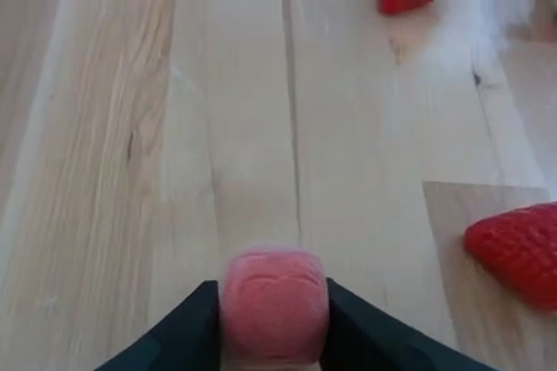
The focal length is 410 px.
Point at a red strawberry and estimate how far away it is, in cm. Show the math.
Location: (546, 247)
Edges: (543, 204), (543, 309)
Apparent size = 309 − 204 = 105 px
Real size ≈ 2.9 cm
Depth = focal length × real size ÷ apparent size = 410 × 2.9 ÷ 105 = 11.3 cm
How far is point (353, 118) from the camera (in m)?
0.14
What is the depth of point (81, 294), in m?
0.11
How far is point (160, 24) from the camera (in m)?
0.15
